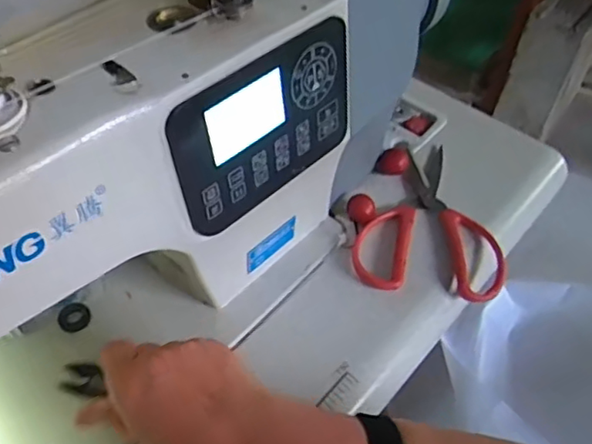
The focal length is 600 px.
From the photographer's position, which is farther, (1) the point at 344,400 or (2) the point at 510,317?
(2) the point at 510,317

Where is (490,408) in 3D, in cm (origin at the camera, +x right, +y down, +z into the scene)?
(21.8, 20.8, 66.6)

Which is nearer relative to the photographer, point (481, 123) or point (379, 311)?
point (379, 311)

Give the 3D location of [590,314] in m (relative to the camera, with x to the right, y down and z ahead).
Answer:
(0.358, 0.113, 0.722)

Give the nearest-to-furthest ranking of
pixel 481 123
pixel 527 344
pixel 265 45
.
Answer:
pixel 265 45
pixel 481 123
pixel 527 344

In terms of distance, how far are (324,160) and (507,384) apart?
43.8cm

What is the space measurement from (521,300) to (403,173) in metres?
0.27

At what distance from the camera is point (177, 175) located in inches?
13.91

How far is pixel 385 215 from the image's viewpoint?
550 mm

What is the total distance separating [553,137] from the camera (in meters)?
1.83

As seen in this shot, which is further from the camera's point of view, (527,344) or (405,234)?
(527,344)

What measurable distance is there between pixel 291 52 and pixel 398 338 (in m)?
0.25

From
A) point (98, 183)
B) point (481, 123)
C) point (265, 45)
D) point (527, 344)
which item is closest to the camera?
point (98, 183)

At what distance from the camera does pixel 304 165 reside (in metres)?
0.43

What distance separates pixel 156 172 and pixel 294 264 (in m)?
0.21

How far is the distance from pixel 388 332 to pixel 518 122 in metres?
1.39

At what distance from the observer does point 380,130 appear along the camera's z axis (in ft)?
1.86

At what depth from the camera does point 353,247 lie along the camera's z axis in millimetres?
535

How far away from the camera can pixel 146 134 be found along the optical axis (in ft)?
1.05

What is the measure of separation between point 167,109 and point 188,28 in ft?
0.20

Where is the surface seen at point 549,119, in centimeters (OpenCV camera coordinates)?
(72.0, -29.2, 168.6)

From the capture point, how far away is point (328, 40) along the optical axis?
392mm

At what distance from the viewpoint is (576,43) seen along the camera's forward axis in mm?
1495
